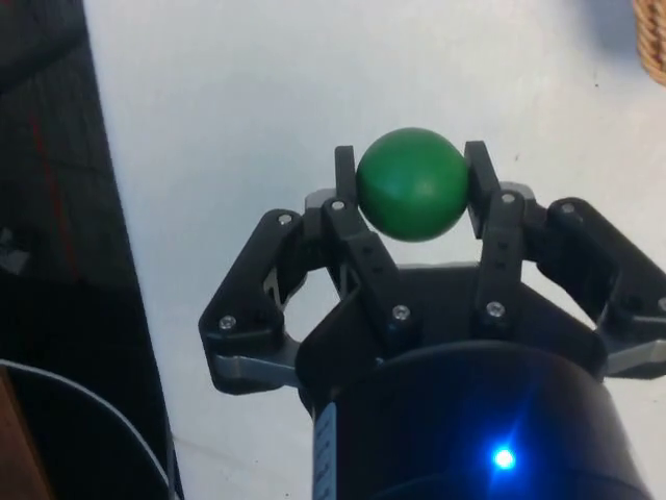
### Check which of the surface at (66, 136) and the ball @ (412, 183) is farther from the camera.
That's the surface at (66, 136).

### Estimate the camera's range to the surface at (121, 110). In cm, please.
Roughly 45.4 centimetres from the viewpoint.

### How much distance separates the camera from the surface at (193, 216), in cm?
Maybe 49.8 centimetres.

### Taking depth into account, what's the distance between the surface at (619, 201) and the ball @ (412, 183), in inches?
The distance is about 11.6 inches.

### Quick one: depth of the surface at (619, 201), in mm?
That's 446 millimetres.

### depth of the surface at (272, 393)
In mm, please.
Depth: 607 millimetres.

